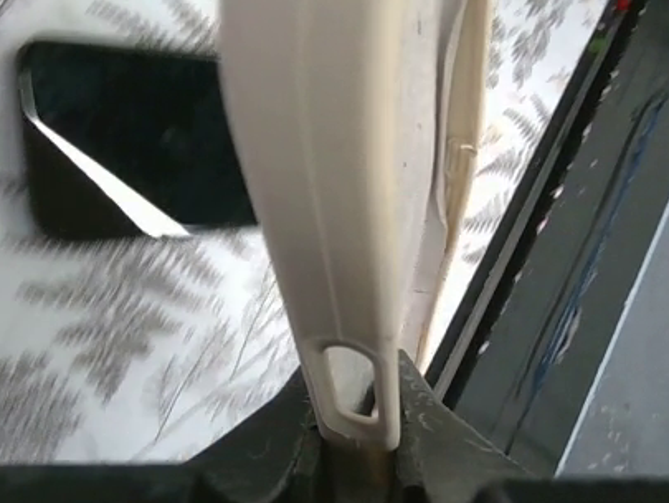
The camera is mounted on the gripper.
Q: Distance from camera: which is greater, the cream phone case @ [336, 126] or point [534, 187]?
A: Point [534, 187].
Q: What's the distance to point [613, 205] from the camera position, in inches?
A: 17.5 in.
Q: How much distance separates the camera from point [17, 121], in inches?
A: 8.9 in.
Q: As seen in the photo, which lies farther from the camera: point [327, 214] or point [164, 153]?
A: Point [164, 153].
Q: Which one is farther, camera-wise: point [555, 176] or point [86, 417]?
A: Point [555, 176].
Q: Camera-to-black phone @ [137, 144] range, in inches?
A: 9.6 in.
